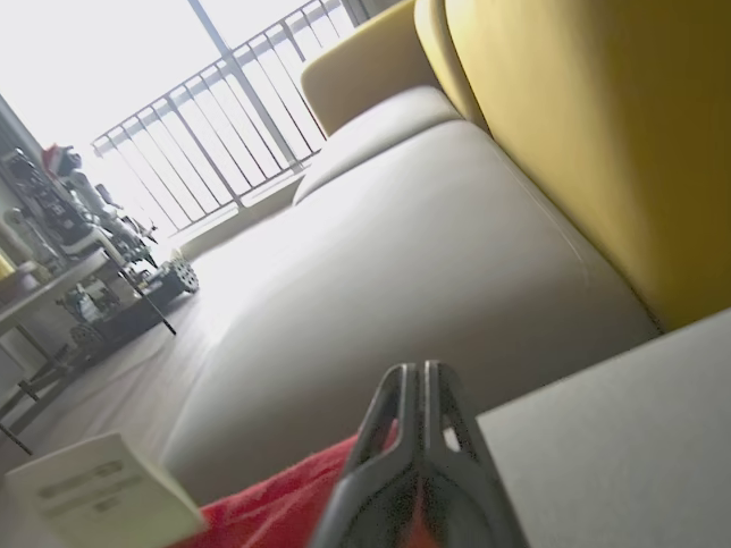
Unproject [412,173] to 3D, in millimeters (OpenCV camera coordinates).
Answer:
(97, -204, 1156)

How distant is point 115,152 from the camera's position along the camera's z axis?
3974 mm

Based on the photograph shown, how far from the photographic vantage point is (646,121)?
0.42 metres

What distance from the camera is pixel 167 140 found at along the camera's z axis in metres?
3.96

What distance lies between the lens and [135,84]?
12.664 ft

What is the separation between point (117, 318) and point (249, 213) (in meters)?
1.25

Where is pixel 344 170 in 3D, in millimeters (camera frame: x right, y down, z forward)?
(-59, -304, 1705)

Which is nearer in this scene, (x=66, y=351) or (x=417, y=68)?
(x=417, y=68)

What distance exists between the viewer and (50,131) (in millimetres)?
3946

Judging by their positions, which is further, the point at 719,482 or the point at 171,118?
the point at 171,118

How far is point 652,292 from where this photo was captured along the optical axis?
0.52 metres

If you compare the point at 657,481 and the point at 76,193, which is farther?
the point at 76,193

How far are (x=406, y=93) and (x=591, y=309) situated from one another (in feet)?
7.09

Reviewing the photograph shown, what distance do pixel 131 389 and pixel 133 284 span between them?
0.77m

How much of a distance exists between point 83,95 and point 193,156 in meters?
0.78

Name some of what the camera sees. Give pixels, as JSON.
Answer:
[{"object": "white label", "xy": [104, 497]}]

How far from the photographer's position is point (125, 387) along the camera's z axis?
2.37 m

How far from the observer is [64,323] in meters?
3.21
